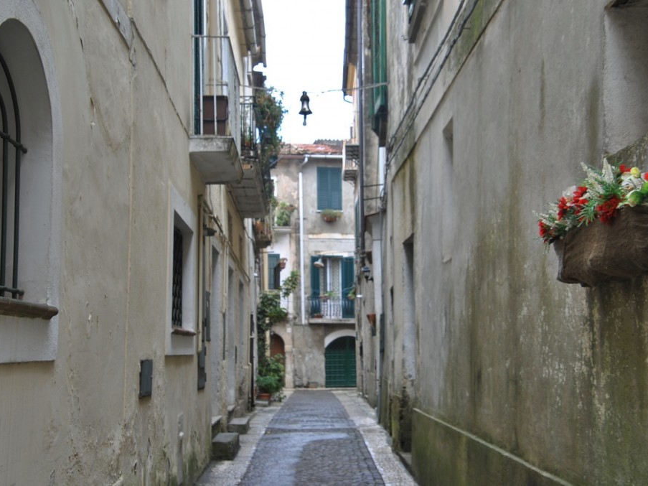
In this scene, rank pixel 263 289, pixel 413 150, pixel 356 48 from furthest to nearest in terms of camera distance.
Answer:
pixel 263 289 → pixel 356 48 → pixel 413 150

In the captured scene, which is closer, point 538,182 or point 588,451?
point 588,451

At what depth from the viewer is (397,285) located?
40.0ft

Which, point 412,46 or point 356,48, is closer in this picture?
point 412,46

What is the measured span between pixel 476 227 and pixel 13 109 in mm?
3961

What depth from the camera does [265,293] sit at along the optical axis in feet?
87.2

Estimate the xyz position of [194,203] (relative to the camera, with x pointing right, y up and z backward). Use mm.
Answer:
(-1394, 424, -9253)

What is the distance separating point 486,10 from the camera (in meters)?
6.46

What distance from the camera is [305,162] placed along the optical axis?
37.3 meters

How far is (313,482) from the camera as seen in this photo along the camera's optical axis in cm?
916

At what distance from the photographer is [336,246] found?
1474 inches

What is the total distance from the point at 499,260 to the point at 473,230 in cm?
89

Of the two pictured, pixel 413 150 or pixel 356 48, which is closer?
pixel 413 150

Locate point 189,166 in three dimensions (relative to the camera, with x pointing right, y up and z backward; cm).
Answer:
(-137, 77, -877)

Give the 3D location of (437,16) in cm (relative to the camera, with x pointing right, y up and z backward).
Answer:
(118, 235, -897)

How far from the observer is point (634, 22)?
4.03 m

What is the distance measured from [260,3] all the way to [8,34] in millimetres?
14580

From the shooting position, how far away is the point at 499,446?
6.02 m

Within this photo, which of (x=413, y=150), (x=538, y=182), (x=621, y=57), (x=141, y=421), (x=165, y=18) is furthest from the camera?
(x=413, y=150)

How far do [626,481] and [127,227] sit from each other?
3570 millimetres

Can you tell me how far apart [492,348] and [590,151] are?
2.36 m

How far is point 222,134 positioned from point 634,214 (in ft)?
21.9

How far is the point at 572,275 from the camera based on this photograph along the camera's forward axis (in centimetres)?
397
